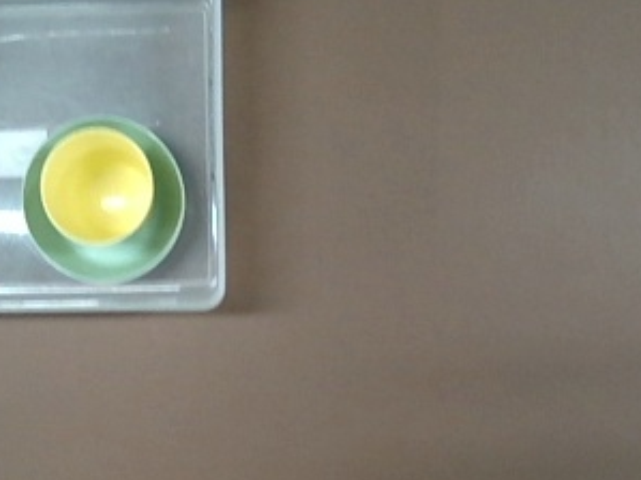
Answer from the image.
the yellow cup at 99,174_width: 7.8 cm
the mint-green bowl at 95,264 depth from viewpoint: 60.7 cm
